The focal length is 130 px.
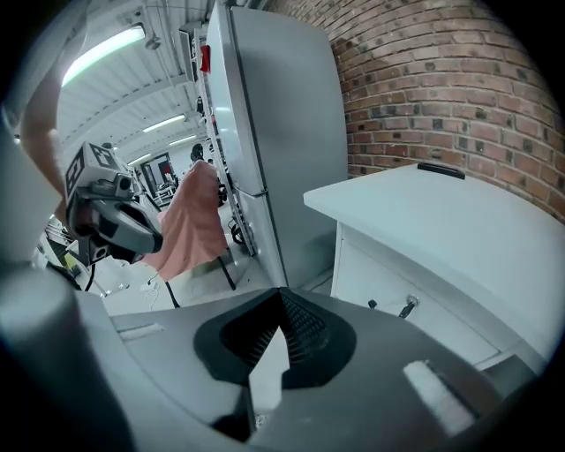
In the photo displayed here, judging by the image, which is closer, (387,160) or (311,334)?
(311,334)

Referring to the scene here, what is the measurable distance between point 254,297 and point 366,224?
0.12 meters

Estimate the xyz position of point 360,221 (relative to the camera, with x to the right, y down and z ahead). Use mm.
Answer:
(80, 0, 122)

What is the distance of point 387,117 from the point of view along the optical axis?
0.41m

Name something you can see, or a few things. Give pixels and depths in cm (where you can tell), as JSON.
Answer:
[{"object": "tall grey cabinet", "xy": [283, 132], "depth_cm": 44.5}, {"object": "knob", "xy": [405, 312]}, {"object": "brick wall", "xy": [441, 89]}]

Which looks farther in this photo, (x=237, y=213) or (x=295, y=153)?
(x=237, y=213)

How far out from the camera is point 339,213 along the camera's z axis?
5.57 inches

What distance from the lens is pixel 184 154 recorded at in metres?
4.55

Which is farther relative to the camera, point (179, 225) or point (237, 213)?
point (237, 213)

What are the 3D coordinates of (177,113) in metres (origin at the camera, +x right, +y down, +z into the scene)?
(-3.092, -3.228, 2.713)

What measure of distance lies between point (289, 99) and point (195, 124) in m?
5.65

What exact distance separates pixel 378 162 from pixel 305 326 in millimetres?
767

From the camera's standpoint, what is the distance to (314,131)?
0.50 metres

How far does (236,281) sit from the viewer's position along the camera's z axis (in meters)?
1.00

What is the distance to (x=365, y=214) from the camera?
0.13m

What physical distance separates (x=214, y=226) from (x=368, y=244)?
33.94 inches

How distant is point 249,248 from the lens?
1.22 meters

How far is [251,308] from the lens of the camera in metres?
0.08
